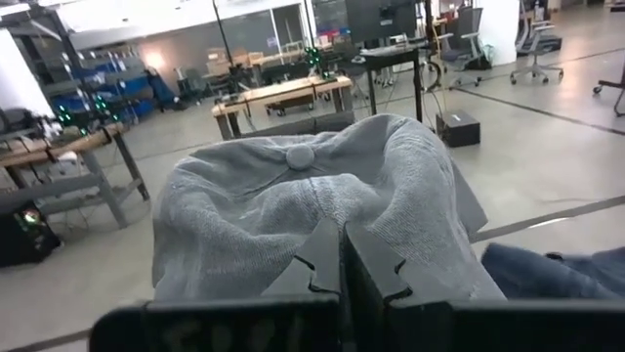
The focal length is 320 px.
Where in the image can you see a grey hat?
(284, 197)

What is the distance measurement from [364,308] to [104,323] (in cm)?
5.6

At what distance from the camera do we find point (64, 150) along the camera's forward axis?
193.6 centimetres

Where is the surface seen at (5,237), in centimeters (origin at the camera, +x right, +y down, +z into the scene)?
(-193.3, 36.5, 195.1)

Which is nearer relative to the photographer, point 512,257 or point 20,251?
point 512,257

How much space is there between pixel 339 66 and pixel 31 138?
240.4 centimetres

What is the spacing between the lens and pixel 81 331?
4.888 ft

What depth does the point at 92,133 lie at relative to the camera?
2.116 meters

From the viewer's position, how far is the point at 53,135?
86.38 inches

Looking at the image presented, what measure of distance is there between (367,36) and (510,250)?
8.933 feet

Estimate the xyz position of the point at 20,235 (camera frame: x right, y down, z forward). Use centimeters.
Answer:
(-183.4, 35.2, 194.6)

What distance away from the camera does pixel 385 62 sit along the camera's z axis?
2596 mm

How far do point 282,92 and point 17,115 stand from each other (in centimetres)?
193.9

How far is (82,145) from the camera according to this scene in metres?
1.987

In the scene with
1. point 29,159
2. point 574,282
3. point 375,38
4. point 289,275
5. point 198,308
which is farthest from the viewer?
point 375,38

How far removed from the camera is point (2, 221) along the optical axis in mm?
1905

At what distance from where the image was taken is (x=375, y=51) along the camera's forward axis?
2.606m

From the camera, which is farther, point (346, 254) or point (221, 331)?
point (346, 254)
